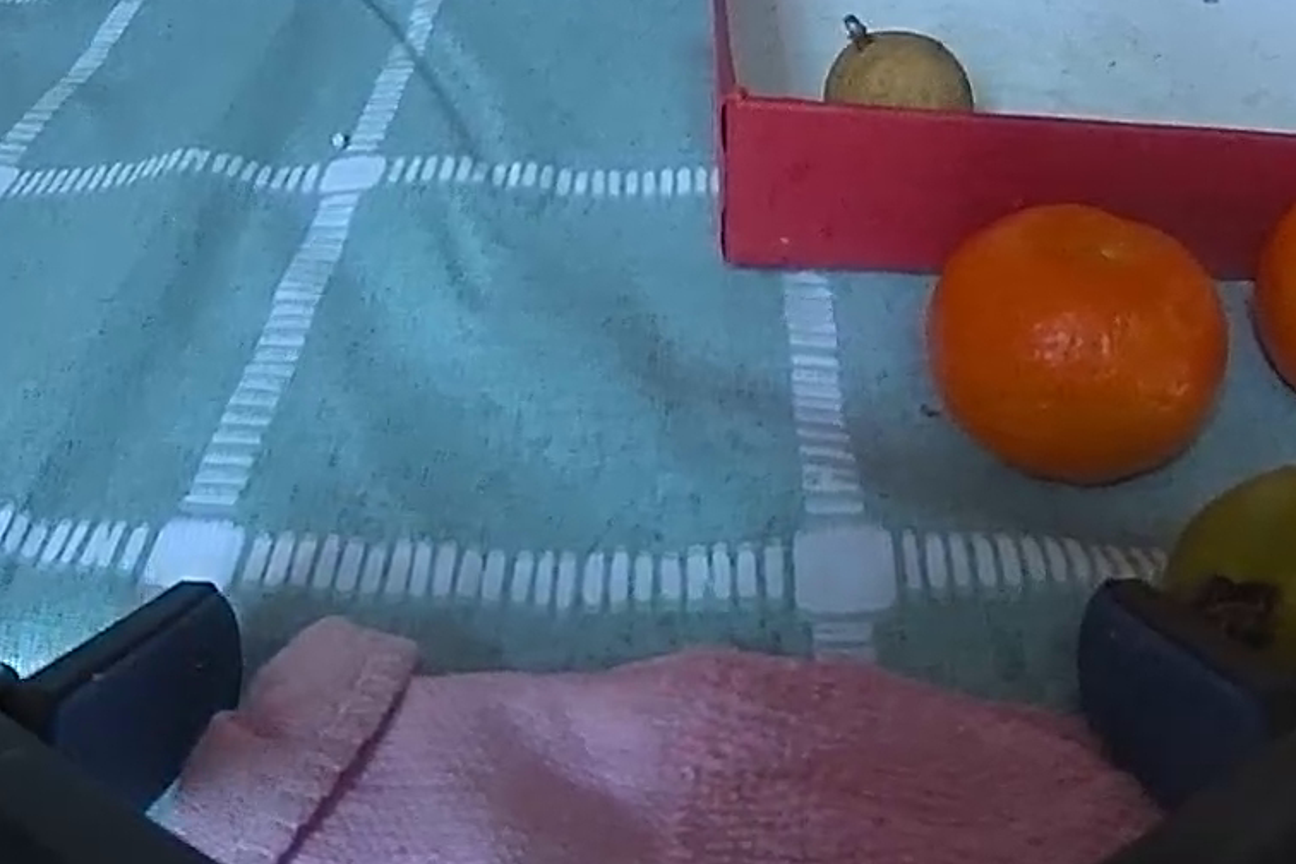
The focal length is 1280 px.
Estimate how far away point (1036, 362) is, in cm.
17.0
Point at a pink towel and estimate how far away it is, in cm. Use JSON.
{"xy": [691, 796], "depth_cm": 12.2}
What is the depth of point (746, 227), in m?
0.222
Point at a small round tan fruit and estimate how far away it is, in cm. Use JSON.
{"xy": [882, 67], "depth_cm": 24.2}
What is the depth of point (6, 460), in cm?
18.4
